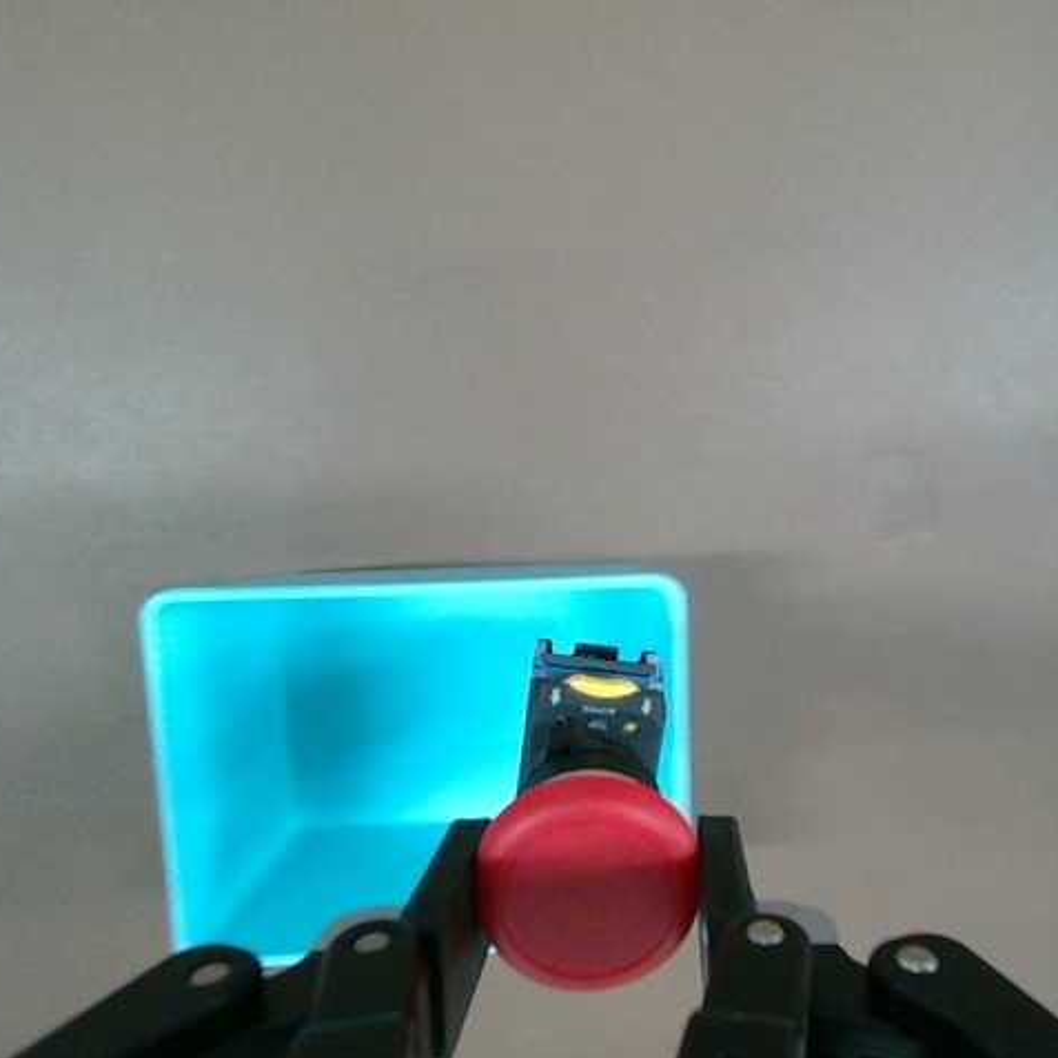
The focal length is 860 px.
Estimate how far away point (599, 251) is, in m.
0.286
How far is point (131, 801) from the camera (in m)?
0.299
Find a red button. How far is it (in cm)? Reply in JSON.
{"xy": [588, 866], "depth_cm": 13.7}
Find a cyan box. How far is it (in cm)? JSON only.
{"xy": [338, 710], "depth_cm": 29.8}
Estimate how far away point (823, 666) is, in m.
0.309
